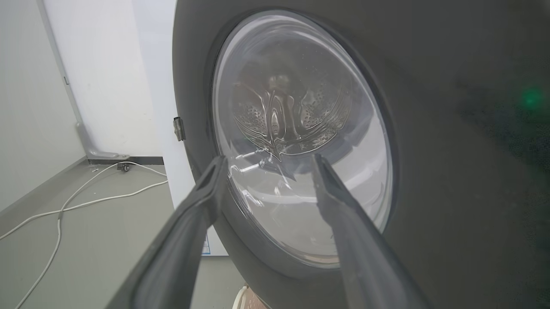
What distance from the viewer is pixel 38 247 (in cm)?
66.7

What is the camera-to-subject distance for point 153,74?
393 millimetres

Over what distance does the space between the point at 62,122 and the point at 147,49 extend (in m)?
0.936

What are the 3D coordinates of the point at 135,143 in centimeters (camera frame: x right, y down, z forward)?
(-72.4, -2.6, 111.1)

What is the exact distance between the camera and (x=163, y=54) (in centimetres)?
37.9

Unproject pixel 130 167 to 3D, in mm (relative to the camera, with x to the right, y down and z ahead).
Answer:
(-772, 104, 1136)

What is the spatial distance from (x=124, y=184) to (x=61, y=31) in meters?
0.714

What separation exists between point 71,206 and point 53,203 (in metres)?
0.092

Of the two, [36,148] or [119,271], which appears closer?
[119,271]

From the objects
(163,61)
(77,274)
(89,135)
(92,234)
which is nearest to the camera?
(163,61)

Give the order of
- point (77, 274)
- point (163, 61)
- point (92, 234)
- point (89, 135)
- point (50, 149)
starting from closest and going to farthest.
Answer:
point (163, 61)
point (77, 274)
point (92, 234)
point (50, 149)
point (89, 135)

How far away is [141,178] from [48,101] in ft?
1.652

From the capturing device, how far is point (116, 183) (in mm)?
1015

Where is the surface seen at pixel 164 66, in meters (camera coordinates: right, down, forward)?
(-0.200, -0.152, 0.388)

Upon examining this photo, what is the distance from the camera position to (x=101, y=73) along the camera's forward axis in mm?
940

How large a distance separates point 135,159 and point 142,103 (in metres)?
0.335

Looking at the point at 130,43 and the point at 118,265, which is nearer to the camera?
the point at 118,265

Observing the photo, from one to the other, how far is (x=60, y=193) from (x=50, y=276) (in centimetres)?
48.7

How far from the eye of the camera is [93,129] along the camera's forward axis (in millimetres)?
1060

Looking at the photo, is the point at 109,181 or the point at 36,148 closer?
the point at 36,148

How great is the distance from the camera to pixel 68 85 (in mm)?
951

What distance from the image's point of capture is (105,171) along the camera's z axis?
1093 millimetres

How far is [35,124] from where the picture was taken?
813 millimetres
